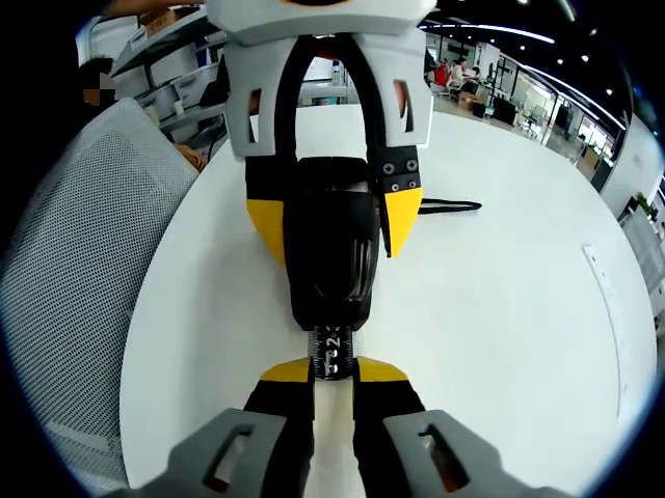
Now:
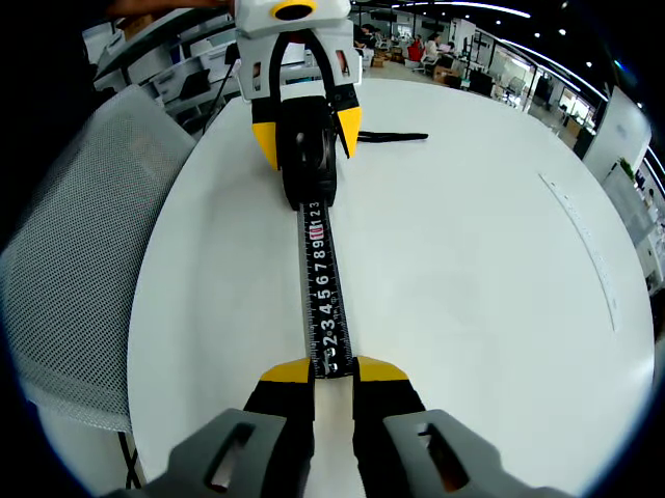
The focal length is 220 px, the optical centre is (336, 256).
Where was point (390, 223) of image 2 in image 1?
[432, 360]
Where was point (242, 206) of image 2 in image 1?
[239, 305]
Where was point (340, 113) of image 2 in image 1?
[389, 197]
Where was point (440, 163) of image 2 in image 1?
[494, 250]
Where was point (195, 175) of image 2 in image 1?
[188, 229]
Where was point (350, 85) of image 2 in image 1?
[412, 148]
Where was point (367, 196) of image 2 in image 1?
[407, 314]
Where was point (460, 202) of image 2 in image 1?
[513, 316]
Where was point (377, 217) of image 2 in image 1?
[417, 350]
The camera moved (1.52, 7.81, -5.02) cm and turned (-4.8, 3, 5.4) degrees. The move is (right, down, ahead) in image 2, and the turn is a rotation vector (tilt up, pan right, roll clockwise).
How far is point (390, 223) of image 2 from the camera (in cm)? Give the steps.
Same point in image 1: (432, 360)
Lens distortion: too large to triangulate
Estimated depth ~ 17.8 cm
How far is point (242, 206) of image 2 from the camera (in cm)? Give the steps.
Same point in image 1: (239, 305)
Lens distortion: too large to triangulate
Estimated depth ~ 19.5 cm
